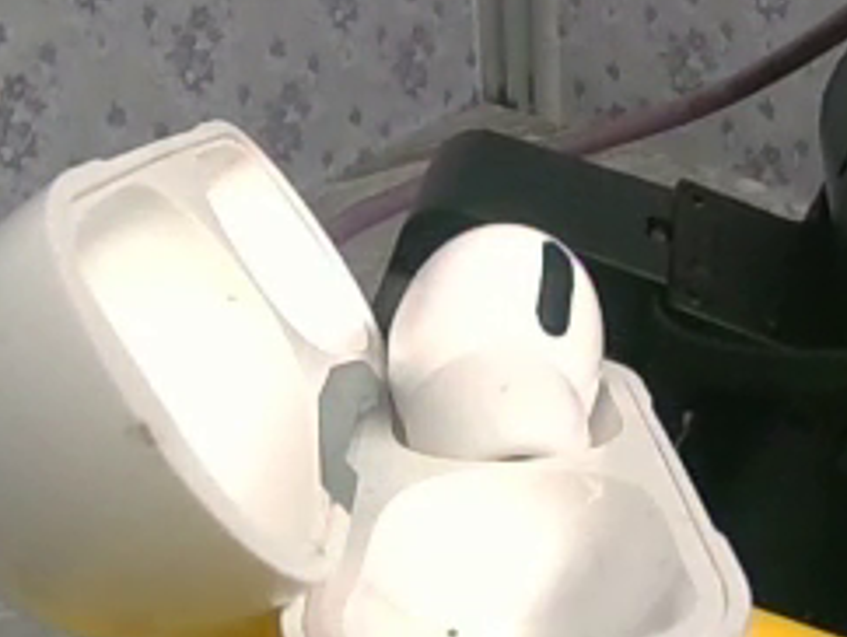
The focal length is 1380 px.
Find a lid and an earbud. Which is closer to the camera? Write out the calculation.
Lid: at (141, 376), depth ~ 5.4 cm
Earbud: at (498, 323), depth ~ 8.8 cm
Comparison: 5.4 < 8.8
Answer: lid
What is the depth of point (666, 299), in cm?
25.0
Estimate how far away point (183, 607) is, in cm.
6.0
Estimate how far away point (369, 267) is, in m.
0.73
